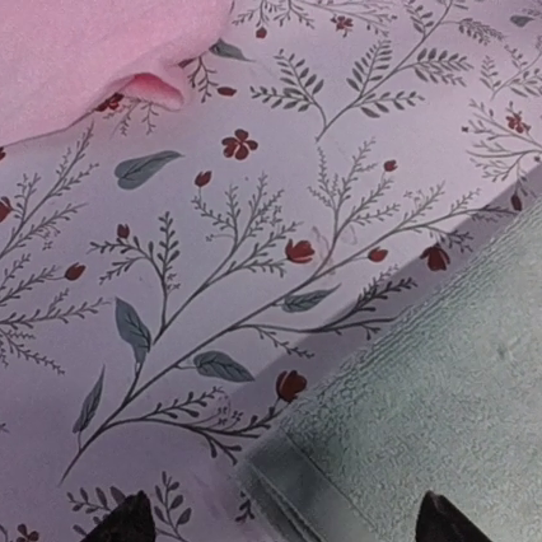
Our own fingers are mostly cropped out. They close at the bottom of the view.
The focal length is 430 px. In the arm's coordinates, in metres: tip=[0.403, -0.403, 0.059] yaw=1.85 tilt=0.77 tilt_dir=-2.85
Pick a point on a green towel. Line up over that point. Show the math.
Green towel: pixel (529, 395)
Spot straight below the gripper: (288, 496)
Error right in the image ≈ 0.086 m
Error up in the image ≈ 0.029 m
Image right, in the arm's axes = (cos(yaw), sin(yaw)) = (cos(1.85), sin(1.85)) = (-0.276, 0.961)
Image up, in the arm's axes = (-sin(yaw), cos(yaw)) = (-0.961, -0.276)
Move = error right · image right + error up · image up = 0.086 · (-0.276, 0.961) + 0.029 · (-0.961, -0.276) = (-0.052, 0.075) m
New position = tip + move = (0.403, -0.403) + (-0.052, 0.075) = (0.351, -0.328) m
Distance to move = √((-0.052)² + 0.075²) = 0.091 m
Already lined up (within 0.02 m)? 0.091 ≥ 0.02, so no
